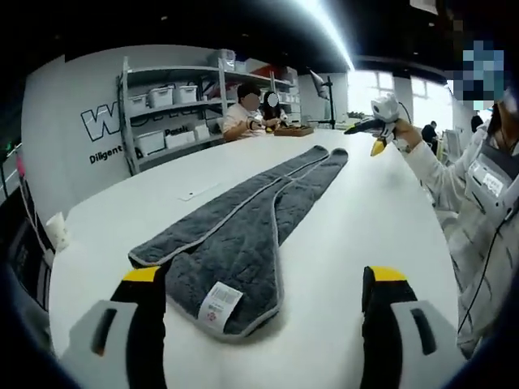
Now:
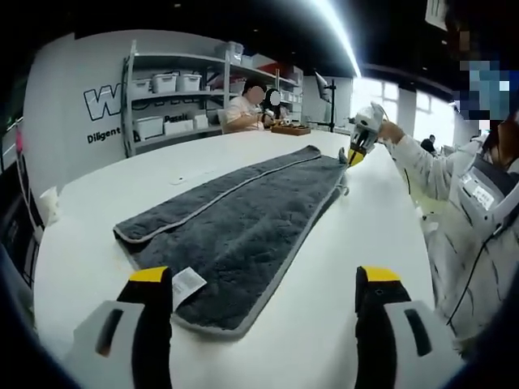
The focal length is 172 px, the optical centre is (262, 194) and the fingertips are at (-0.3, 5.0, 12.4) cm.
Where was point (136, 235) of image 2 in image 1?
[153, 258]
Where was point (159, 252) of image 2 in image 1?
[184, 275]
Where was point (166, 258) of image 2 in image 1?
[194, 281]
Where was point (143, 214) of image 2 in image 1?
[158, 236]
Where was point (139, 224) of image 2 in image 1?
[155, 246]
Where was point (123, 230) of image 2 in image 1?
[139, 254]
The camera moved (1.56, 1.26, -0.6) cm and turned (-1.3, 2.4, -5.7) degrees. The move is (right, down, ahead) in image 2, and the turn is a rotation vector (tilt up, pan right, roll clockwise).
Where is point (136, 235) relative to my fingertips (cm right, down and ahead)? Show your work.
Match in image 1: (153, 258)
Lens distortion: too large to triangulate
Estimated depth ≈ 20.1 cm
Right of the camera ≈ -18.8 cm
Down from the camera ≈ 6.2 cm
Offset = (right, down, depth) − fingertips = (-18.8, 6.2, 20.1) − (-0.3, 5.0, 12.4) = (-18.5, 1.2, 7.7) cm
Between the fingers? no
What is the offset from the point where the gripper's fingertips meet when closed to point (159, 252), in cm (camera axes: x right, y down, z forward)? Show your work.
Match in image 1: (184, 275)
Lens distortion: too large to triangulate
Estimated depth ≈ 18.8 cm
Right of the camera ≈ -13.6 cm
Down from the camera ≈ 7.7 cm
Offset = (right, down, depth) − fingertips = (-13.6, 7.7, 18.8) − (-0.3, 5.0, 12.4) = (-13.3, 2.7, 6.4) cm
Between the fingers? no
